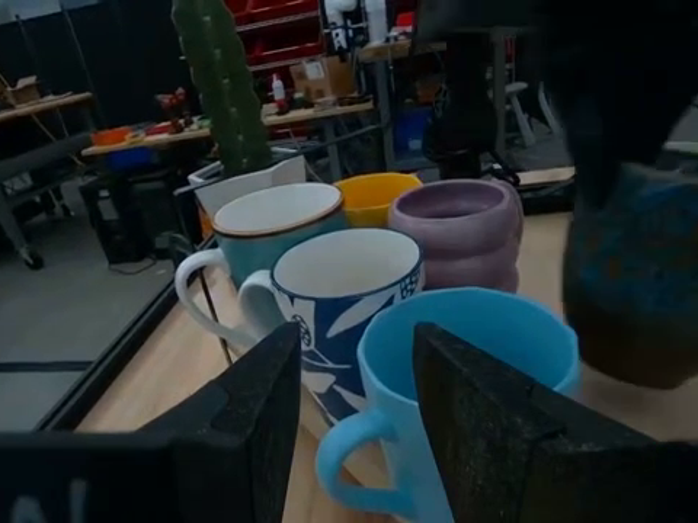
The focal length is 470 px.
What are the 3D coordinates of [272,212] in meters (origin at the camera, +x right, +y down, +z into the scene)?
(-0.052, -0.033, 0.314)

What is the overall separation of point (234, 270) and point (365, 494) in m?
0.17

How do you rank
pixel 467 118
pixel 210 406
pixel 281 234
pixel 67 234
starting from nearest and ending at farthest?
1. pixel 210 406
2. pixel 281 234
3. pixel 467 118
4. pixel 67 234

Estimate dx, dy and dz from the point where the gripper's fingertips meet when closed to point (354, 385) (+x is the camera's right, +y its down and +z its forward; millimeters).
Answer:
(-1, 47, 144)

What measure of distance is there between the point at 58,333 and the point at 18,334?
9.38 inches

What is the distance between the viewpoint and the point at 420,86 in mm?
2532

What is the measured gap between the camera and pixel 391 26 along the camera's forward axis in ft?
7.43

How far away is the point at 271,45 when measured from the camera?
3.37m

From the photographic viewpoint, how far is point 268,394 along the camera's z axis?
0.07m

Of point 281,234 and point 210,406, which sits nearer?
point 210,406

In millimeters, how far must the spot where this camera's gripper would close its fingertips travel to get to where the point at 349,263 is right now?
148

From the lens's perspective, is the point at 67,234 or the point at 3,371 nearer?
the point at 3,371

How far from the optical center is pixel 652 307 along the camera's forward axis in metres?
0.21

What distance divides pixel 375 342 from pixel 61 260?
3317 mm

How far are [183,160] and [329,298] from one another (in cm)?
272.3

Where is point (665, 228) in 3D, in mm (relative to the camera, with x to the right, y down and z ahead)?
(128, -13, 197)

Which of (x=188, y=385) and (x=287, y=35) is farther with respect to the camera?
(x=287, y=35)

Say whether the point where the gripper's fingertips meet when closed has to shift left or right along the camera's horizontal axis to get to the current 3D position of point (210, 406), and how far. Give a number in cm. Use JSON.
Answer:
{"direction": "left", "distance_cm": 2.3}

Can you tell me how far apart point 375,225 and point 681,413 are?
0.20 meters

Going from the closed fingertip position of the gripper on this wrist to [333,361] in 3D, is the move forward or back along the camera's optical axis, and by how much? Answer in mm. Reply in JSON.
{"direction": "forward", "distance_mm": 136}

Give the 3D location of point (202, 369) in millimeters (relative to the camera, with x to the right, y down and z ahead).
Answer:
(-138, 102, 435)

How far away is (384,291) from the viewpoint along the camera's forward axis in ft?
0.75

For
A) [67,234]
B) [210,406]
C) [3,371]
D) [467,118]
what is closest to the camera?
[210,406]

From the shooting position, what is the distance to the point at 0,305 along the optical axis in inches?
98.25

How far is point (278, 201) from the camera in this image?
1.090 ft

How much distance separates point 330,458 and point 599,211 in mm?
159

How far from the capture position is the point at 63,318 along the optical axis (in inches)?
88.68
